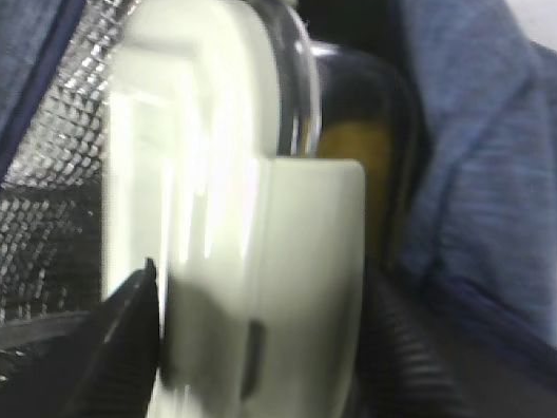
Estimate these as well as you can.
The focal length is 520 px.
How far back from the lens is the spot at pixel 333,285? Answer: 10.3cm.
In this photo, does the spot at pixel 134,266 lie less than 20cm from the point the shot was taken from? Answer: Yes.
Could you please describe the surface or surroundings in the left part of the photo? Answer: The left part shows a dark mesh material with a pattern of small holes.
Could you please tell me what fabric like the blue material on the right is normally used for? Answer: Fabric like that is normally used for making things such as clothing or bags.
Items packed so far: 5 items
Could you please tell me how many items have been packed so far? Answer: So far, 5 items have been packed.
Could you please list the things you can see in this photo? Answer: I can see a pale, smooth object close to the camera, blue fabric, a dark mesh material and a dark item with an amber-brown patch.
Is the point @ 229,221 further back in the scene than the spot at pixel 540,406? Answer: Yes.
